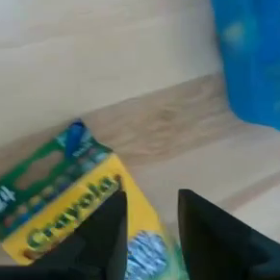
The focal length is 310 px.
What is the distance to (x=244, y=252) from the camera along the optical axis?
0.06 m

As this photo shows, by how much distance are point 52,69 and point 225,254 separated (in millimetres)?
141

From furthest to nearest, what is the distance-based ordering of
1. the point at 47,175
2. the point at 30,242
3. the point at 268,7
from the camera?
the point at 268,7
the point at 47,175
the point at 30,242

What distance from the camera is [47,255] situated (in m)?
0.06

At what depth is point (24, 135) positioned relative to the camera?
171mm

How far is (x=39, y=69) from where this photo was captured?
0.559 ft

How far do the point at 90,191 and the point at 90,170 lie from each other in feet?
0.03

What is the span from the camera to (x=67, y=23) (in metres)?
0.17

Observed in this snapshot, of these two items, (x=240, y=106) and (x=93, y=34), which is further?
(x=240, y=106)

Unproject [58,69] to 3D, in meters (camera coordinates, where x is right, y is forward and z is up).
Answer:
(-0.046, 0.175, 0.039)

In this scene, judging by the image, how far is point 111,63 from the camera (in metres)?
0.19

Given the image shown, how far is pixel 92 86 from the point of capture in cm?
18.4

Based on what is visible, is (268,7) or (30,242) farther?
(268,7)

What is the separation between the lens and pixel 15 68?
165mm

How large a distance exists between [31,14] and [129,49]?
0.193ft

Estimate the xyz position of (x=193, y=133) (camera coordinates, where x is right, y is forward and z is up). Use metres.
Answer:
(0.037, 0.218, 0.004)

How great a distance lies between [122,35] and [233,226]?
0.14 meters
